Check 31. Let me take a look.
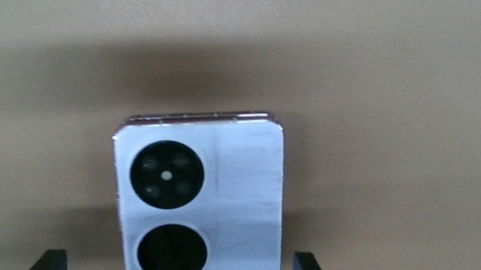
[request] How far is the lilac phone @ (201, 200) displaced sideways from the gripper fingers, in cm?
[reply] Right by 0.9 centimeters
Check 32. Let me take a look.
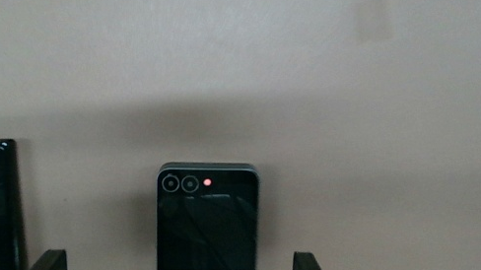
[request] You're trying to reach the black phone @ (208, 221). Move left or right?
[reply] Right
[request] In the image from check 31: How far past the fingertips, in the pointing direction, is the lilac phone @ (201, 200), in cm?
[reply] 0.7 centimeters
